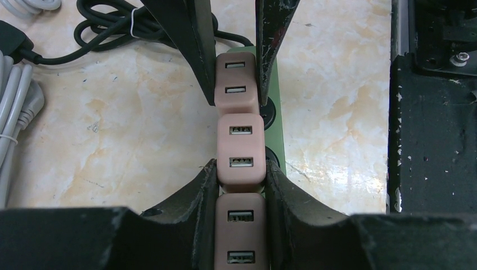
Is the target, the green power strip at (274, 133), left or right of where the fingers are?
right

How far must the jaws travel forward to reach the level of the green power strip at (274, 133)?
0.037 m

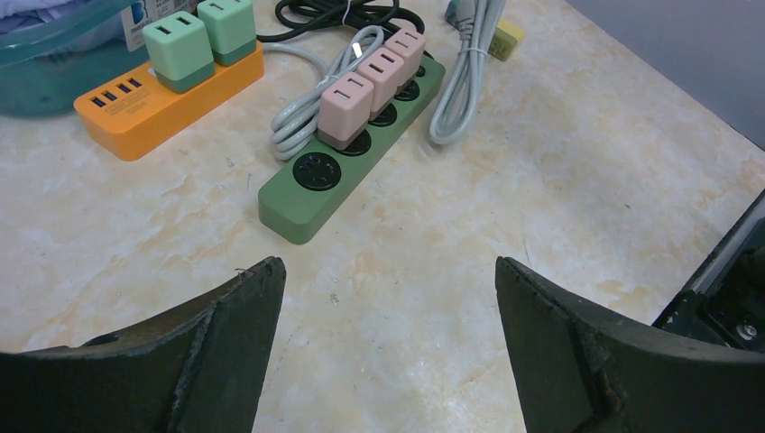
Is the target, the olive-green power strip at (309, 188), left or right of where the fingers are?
left

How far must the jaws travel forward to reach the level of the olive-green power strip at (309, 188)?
0.121 m

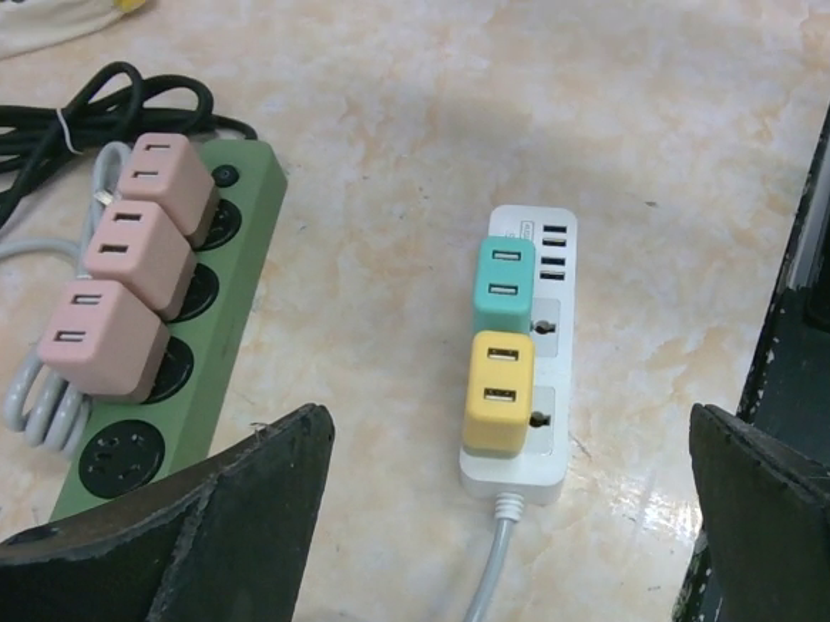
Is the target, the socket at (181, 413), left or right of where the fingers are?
left

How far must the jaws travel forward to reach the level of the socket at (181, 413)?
0.076 m

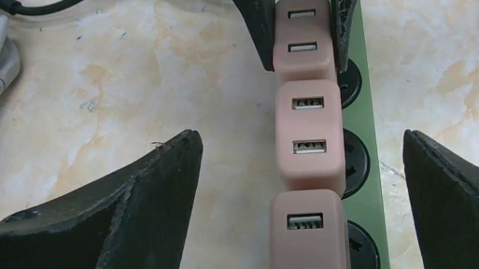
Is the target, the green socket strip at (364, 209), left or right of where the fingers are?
right

